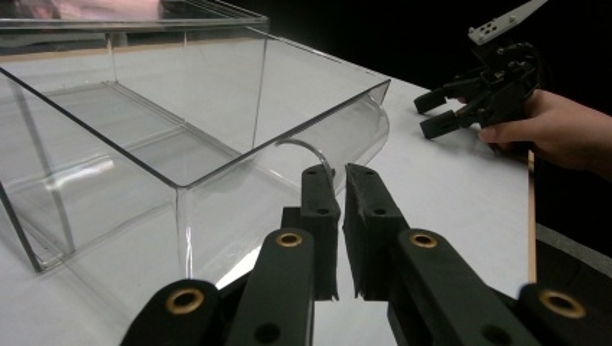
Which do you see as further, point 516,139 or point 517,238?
point 516,139

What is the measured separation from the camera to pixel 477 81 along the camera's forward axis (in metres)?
0.395

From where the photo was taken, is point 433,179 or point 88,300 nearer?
point 88,300

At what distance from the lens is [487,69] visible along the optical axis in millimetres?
382

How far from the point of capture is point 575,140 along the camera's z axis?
0.340 meters

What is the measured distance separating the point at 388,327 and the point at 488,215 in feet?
0.535

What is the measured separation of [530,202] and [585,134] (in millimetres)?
106

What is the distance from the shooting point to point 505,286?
21.0 cm

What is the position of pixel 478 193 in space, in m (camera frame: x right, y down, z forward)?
(0.168, 0.020, 0.304)

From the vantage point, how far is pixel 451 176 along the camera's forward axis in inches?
12.57

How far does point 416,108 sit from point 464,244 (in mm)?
279

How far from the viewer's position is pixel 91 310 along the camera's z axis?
147mm

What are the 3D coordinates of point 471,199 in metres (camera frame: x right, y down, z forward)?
(0.154, 0.025, 0.291)

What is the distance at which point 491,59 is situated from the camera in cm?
34.9

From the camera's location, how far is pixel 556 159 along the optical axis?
14.57 inches

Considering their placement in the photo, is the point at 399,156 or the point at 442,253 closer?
the point at 442,253

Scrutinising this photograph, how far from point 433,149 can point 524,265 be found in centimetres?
16.7

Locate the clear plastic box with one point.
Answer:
(179, 123)
